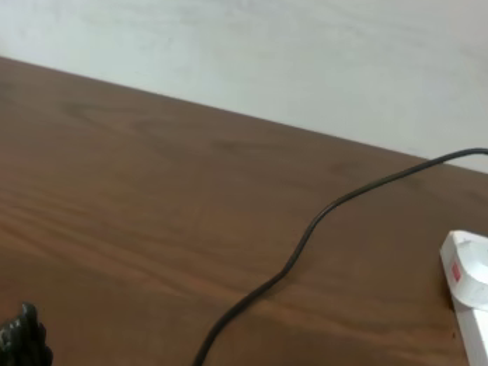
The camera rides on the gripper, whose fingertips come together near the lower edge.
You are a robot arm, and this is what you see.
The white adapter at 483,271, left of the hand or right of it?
right

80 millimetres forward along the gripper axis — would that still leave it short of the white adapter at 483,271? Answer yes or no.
yes

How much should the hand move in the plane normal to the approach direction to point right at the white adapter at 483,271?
152 millimetres right, 116 millimetres down

